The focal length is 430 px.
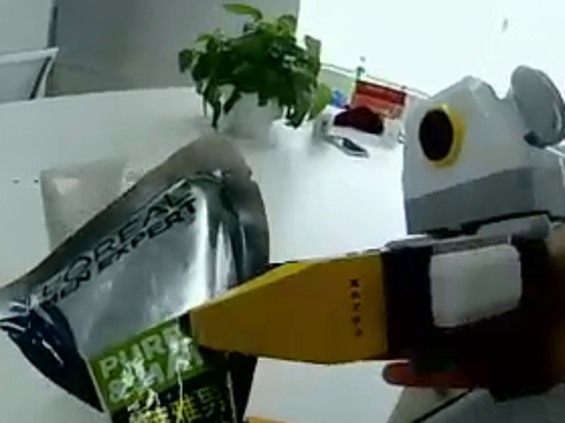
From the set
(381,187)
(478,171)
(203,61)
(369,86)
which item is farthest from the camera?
(369,86)

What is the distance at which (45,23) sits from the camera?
2.62 meters

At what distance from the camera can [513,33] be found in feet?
6.60

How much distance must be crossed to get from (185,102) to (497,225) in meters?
1.37

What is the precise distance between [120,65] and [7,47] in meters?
0.96

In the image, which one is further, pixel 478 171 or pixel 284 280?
pixel 478 171

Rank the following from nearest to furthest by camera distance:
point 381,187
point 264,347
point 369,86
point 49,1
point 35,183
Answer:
point 264,347
point 35,183
point 381,187
point 369,86
point 49,1

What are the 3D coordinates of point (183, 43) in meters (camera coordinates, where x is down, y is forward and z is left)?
(-1.226, 2.883, 0.669)

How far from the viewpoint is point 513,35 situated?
2.02 metres

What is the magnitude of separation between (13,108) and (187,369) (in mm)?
1173

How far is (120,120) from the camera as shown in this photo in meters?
1.03

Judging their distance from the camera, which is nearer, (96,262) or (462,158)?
(96,262)

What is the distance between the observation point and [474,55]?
2.16 m

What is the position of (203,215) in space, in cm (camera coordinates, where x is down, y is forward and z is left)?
(0.1, 12.5, 2.3)

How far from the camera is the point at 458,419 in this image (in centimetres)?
27.1

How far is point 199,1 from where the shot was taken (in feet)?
8.97

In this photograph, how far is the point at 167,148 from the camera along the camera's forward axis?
0.89 metres

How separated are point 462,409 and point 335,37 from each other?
8.339ft

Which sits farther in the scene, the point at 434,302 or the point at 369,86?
the point at 369,86

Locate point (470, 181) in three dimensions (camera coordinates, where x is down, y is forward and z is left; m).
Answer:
(-0.013, 0.172, -0.082)

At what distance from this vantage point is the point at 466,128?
0.570ft

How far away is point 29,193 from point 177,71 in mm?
2629

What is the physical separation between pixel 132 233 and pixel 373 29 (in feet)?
8.48
